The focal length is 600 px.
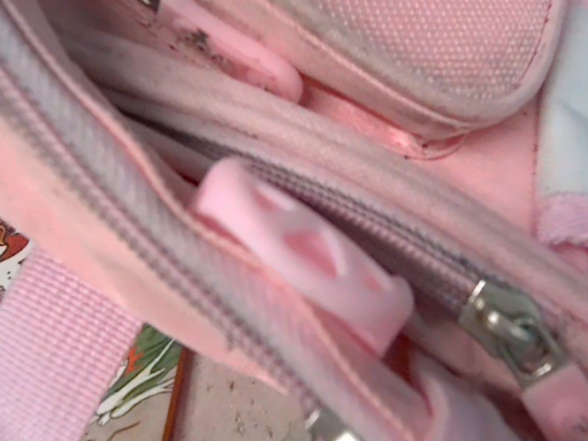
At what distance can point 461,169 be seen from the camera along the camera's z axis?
0.128m

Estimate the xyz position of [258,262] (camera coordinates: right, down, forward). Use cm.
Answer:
(-0.4, 0.6, 8.1)

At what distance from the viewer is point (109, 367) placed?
0.343 ft

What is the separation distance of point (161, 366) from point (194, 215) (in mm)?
141

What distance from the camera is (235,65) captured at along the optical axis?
122 mm

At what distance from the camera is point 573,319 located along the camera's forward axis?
99mm

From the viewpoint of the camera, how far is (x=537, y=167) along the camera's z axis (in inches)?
5.00

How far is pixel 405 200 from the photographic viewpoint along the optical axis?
0.344 feet

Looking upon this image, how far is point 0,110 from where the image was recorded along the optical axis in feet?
0.275

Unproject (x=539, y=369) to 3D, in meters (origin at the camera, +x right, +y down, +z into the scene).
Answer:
(0.039, 0.022, 0.091)

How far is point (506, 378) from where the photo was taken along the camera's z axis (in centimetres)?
9.5

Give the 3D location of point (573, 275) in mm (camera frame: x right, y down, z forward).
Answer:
(49, 9, 102)

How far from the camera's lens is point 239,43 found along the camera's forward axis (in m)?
0.122

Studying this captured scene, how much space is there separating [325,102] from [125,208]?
6.0cm
